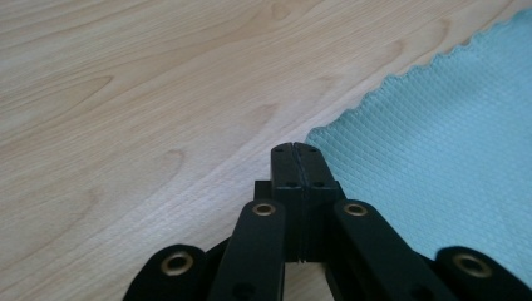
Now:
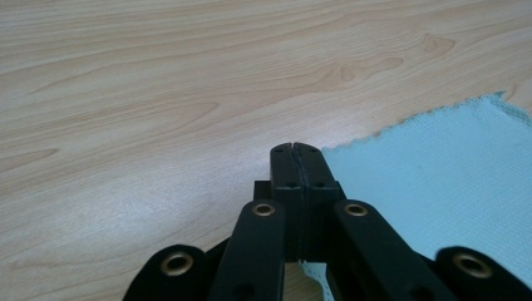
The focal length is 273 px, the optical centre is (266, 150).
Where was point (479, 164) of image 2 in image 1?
[470, 95]
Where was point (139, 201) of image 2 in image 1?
[7, 208]
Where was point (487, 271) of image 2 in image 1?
on the gripper
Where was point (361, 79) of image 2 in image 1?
[300, 14]
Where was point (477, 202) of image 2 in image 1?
[468, 146]
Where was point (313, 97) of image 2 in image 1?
[233, 47]
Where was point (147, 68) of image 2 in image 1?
[31, 49]
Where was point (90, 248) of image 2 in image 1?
out of view
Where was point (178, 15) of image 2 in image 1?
out of view
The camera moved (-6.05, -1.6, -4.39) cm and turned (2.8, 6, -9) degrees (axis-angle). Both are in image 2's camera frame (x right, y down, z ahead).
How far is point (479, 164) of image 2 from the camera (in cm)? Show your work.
Match in image 1: (470, 95)
Lens distortion: small
Corrected for the turn = (470, 95) rotated by (-2.8, -6, 9) degrees = (432, 140)
Shift in x = 432 − 479 = -47 px
Pixels from centre = 432 − 266 = 166 px
Depth = (focal length × move right − pixels from centre × move ahead) / shift = (273 × (-6.05) − 166 × (-4.39)) / (-47) = (-1651.65 − (-728.74)) / (-47) = -922.91 / (-47) = 19.6 cm
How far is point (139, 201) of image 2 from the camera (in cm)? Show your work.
Match in image 1: (7, 208)
Lens distortion: small
Corrected for the turn = (7, 208) rotated by (-2.8, -6, 9) degrees = (-64, 181)
Shift in x = -64 − 139 = -203 px
Pixels from centre = -64 − 266 = -330 px
Depth = (focal length × move right − pixels from centre × move ahead) / shift = (273 × (-6.05) − (-330) × (-4.39)) / (-203) = (-1651.65 − 1448.7) / (-203) = -3100.35 / (-203) = 15.3 cm
